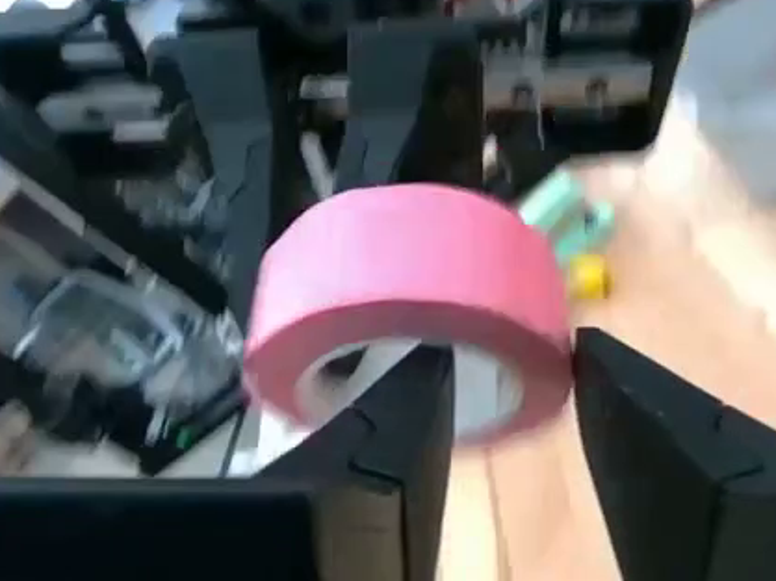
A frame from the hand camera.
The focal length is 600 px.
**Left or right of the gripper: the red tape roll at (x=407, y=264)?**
left

